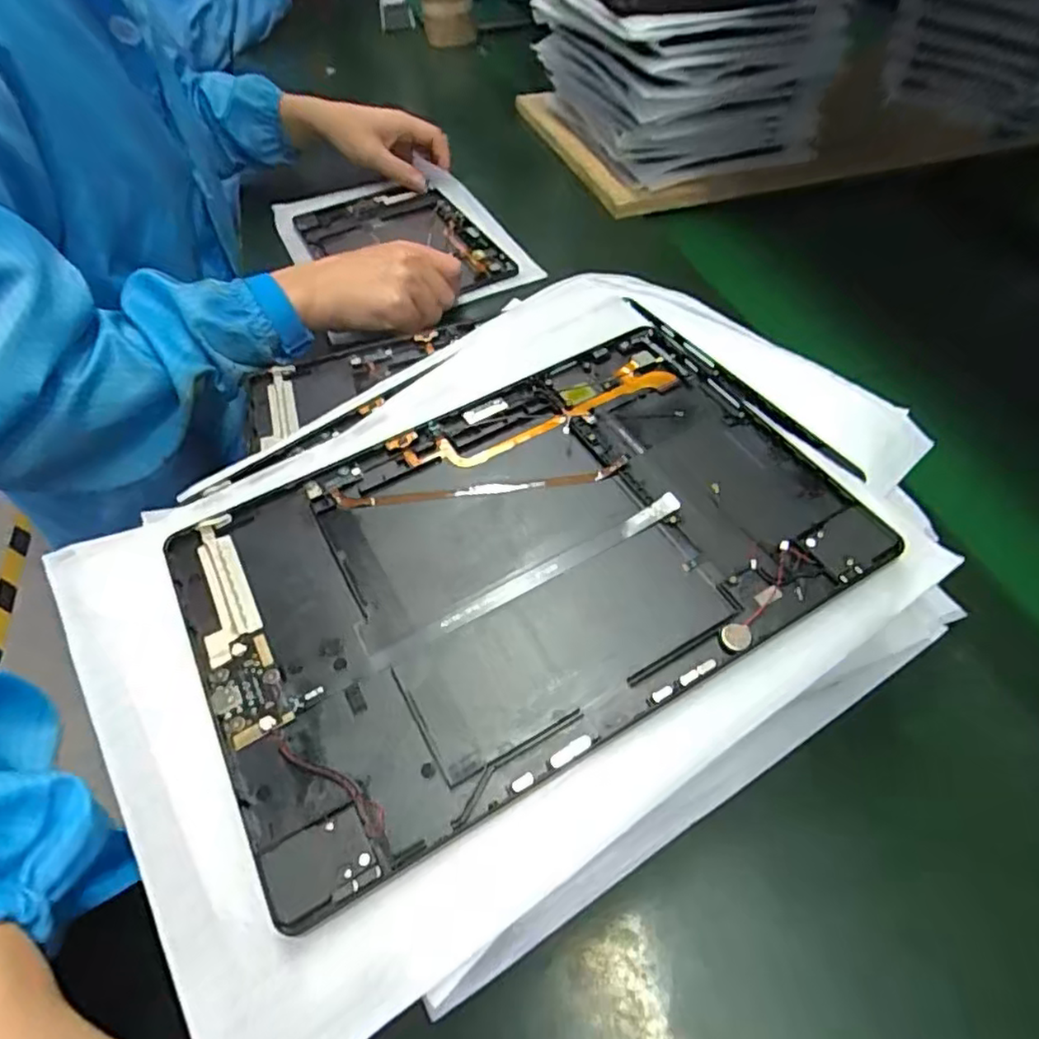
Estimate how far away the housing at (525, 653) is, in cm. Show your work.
Opposite edges: (270, 913), (894, 530)
Actual span ≈ 27.7 cm
Apparent span = √((894 − 270)² + (913 − 530)²) = 732 px
Focal length ≈ 650 px
Distance from the camera = focal length × actual span / apparent span = 650 × 27.7 / 732 = 24.6 cm
